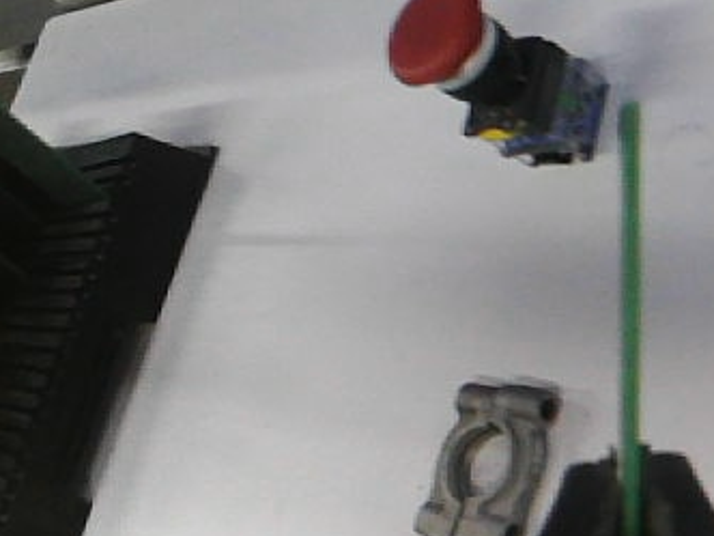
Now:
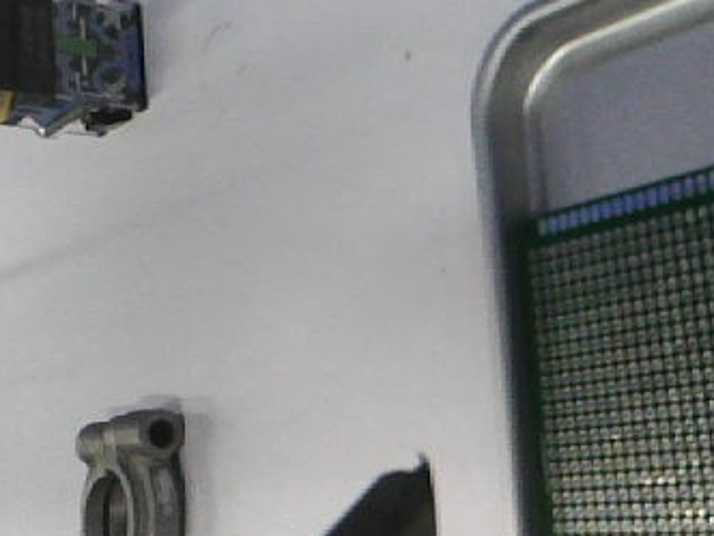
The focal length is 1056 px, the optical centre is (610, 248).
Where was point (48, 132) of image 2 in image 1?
[508, 153]
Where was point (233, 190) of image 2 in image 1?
[668, 248]
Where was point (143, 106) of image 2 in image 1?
[587, 158]
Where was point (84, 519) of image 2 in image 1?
[449, 455]
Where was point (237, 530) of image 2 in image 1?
hidden
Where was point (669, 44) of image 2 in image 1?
out of view
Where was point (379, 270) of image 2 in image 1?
out of view
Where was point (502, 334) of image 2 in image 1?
out of view
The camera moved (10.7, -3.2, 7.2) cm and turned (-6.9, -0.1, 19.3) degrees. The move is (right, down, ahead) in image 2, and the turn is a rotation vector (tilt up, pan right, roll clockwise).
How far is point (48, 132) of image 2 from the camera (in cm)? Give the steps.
Match in image 1: (508, 153)
Lens distortion: small
With the camera's turn undone = (508, 153) rotated by (6.9, 0.1, -19.3) degrees = (461, 65)
Shift in x = 461 - 48 = 413 px
Pixels from centre = 461 - 610 = -149 px
Depth = (focal length × move right - pixels from centre × move ahead) / shift = (1056 × 10.7 - (-149) × 7.2) / 413 = (11299.2 - (-1072.8)) / 413 = 12372 / 413 = 30.0 cm
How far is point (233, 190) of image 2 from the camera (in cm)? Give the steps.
Match in image 1: (668, 248)
Lens distortion: small
With the camera's turn undone = (668, 248) rotated by (6.9, 0.1, -19.3) degrees = (646, 103)
Shift in x = 646 - 233 = 413 px
Pixels from centre = 646 - 610 = 36 px
Depth = (focal length × move right - pixels from centre × move ahead) / shift = (1056 × 10.7 - 36 × 7.2) / 413 = (11299.2 - 259.2) / 413 = 11040 / 413 = 26.7 cm
